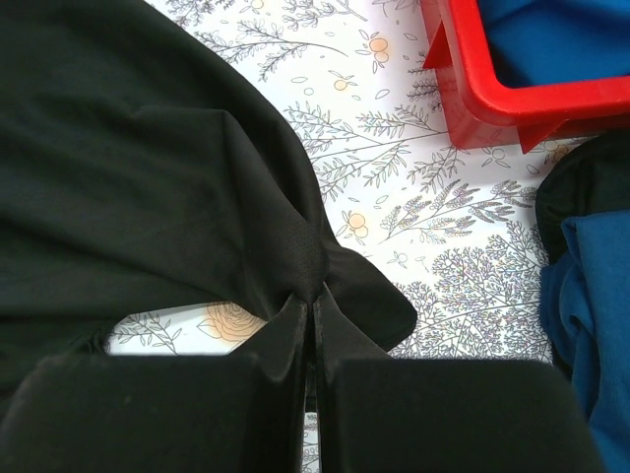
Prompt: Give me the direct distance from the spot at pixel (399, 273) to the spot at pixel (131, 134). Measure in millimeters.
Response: 187

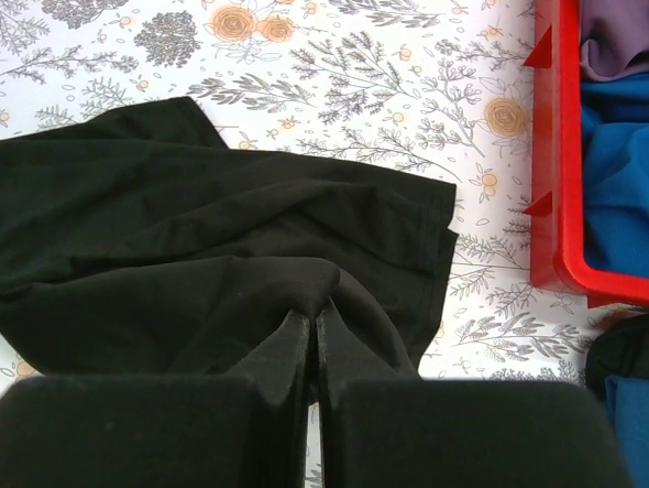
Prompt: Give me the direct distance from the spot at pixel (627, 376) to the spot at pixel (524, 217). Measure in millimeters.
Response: 135

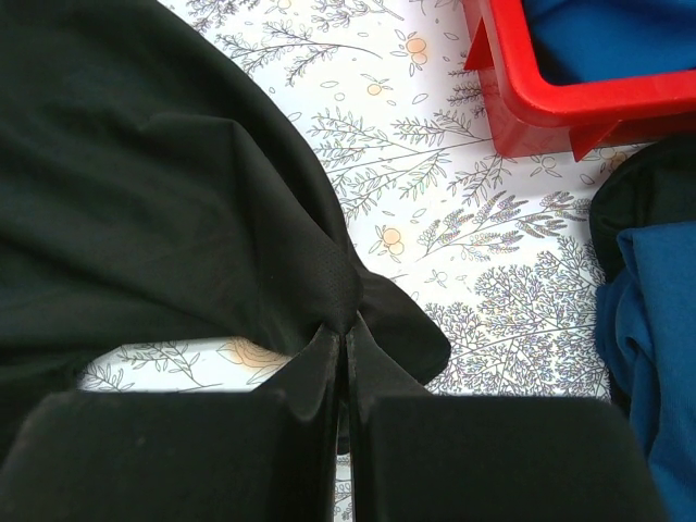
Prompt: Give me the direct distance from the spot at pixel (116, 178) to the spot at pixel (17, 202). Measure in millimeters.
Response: 57

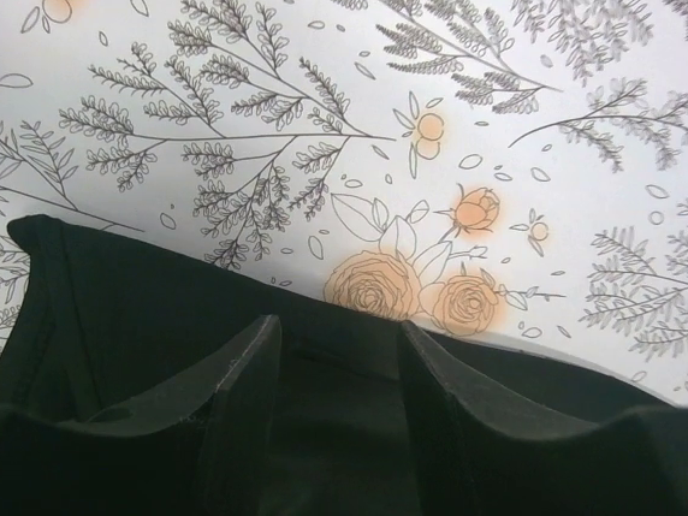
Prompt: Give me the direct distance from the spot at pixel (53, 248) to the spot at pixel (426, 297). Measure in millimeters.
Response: 142

